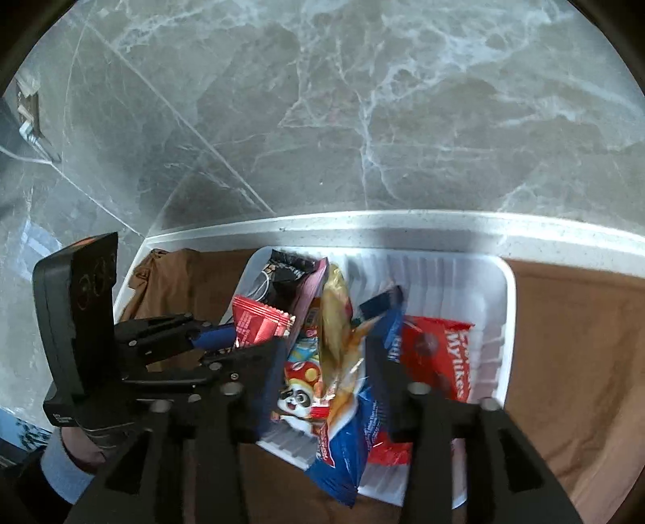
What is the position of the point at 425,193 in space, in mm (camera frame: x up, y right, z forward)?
(59, 72, 155)

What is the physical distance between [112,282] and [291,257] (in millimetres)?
158

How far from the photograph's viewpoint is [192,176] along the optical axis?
0.216m

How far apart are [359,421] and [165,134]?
262mm

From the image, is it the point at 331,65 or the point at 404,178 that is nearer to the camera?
the point at 331,65

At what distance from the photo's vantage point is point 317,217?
8.70 inches

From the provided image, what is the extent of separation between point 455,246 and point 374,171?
0.084 meters

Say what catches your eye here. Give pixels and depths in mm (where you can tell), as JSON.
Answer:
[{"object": "brown cloth", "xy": [573, 362]}, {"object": "blue packet", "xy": [346, 439], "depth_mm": 113}, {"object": "gold packet", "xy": [336, 334]}]

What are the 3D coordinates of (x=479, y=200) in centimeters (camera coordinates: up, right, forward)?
(5.3, 10.7, 13.9)

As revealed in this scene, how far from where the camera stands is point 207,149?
0.174 meters

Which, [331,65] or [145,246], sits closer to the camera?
[331,65]

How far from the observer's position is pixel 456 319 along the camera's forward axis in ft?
0.577

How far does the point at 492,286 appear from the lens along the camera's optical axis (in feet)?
0.509

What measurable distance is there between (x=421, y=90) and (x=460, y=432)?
0.482 feet

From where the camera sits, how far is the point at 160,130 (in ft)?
0.516

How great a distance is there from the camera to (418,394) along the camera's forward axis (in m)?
0.074

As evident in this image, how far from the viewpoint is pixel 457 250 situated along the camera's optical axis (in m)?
0.174

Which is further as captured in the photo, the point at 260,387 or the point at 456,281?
the point at 456,281
